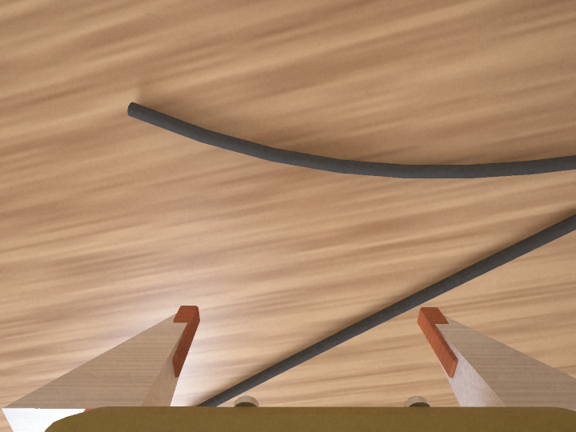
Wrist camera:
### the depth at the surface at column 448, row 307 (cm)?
15.5 centimetres.

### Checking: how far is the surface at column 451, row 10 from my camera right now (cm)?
10.5 centimetres.

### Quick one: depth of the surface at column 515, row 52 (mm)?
109 millimetres.

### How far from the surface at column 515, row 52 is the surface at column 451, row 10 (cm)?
2.9 centimetres.

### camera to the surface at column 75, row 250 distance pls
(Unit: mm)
150 millimetres.

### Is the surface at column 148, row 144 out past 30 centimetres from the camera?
No.

